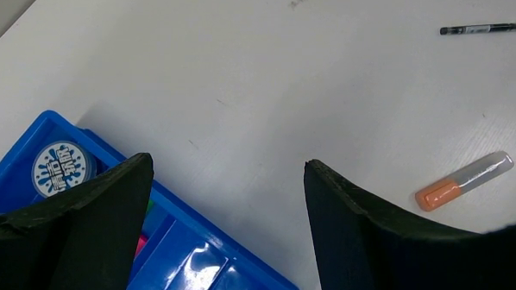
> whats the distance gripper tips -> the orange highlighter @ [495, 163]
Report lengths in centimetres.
About 39.7 cm.
